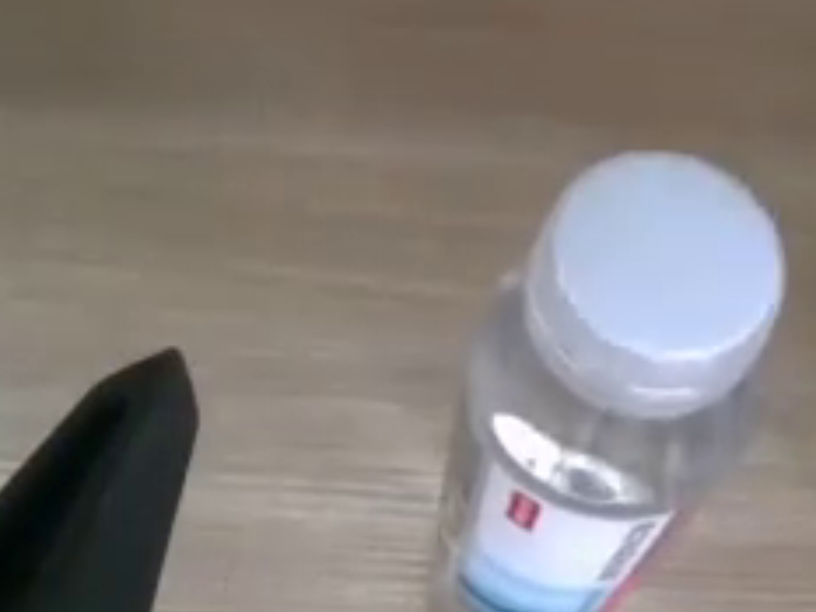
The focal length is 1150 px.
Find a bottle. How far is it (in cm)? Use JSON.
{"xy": [625, 337], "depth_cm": 17.9}
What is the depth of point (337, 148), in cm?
41.7
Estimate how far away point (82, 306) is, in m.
0.380
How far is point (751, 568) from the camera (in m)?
0.379
